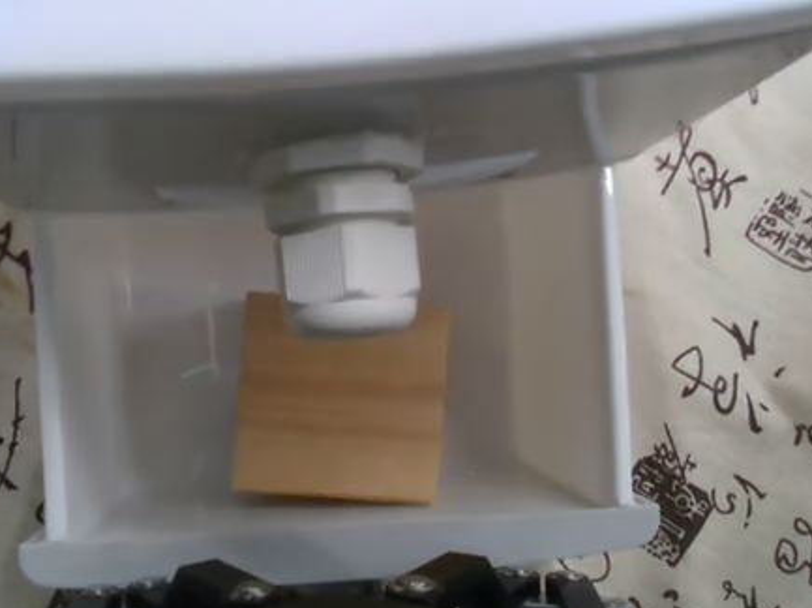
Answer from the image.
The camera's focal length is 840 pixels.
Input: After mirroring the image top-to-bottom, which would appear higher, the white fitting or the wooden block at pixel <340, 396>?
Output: the wooden block
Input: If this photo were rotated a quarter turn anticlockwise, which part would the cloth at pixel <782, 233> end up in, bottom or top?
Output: top
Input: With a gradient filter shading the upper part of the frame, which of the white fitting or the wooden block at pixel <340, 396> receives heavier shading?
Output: the white fitting
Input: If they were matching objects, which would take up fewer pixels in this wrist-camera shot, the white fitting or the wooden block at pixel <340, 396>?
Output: the wooden block
